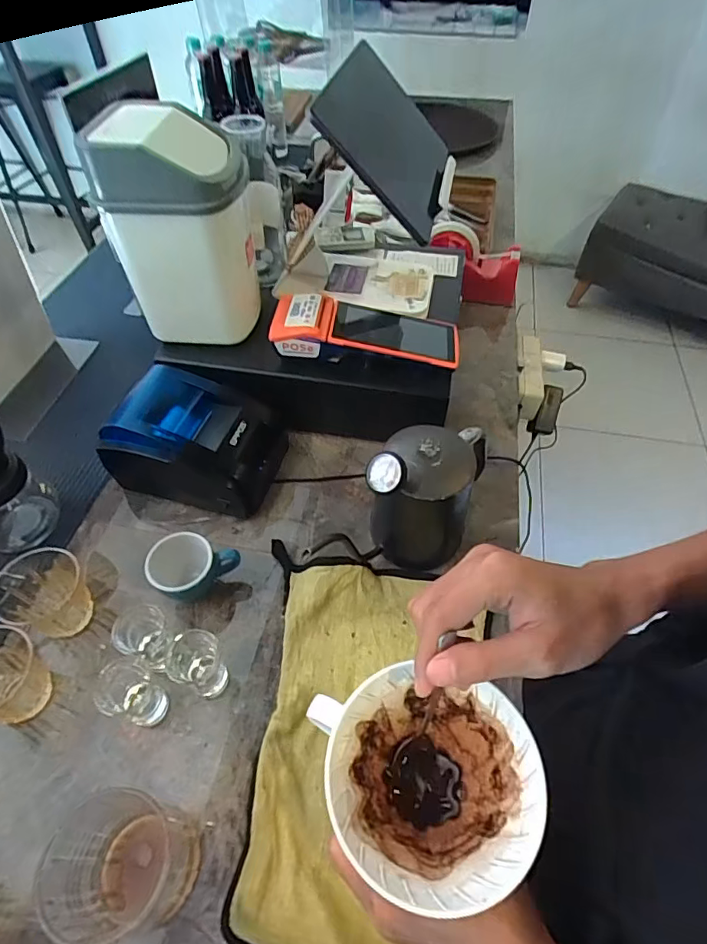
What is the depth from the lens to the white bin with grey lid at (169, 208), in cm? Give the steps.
Edge pixels: (144, 100), (218, 345)
Real size parallel to the image plane ≈ 28.5 cm
Apparent size = √((218 − 144)² + (345 − 100)²) = 256 px
Focal length ≈ 500 px
Distance = focal length × real size ÷ apparent size = 500 × 28.5 ÷ 256 = 55.7 cm
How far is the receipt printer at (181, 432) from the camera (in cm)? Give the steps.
Edge pixels: (111, 415), (276, 476)
Real size parallel to the image plane ≈ 20.9 cm
Apparent size = √((276 − 111)² + (476 − 415)²) = 176 px
Distance = focal length × real size ÷ apparent size = 500 × 20.9 ÷ 176 = 59.4 cm
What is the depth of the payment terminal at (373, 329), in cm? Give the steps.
Edge pixels: (271, 323), (458, 338)
Real size parallel to the image plane ≈ 22.5 cm
Apparent size = √((458 − 271)² + (338 − 323)²) = 188 px
Distance = focal length × real size ÷ apparent size = 500 × 22.5 ÷ 188 = 59.8 cm
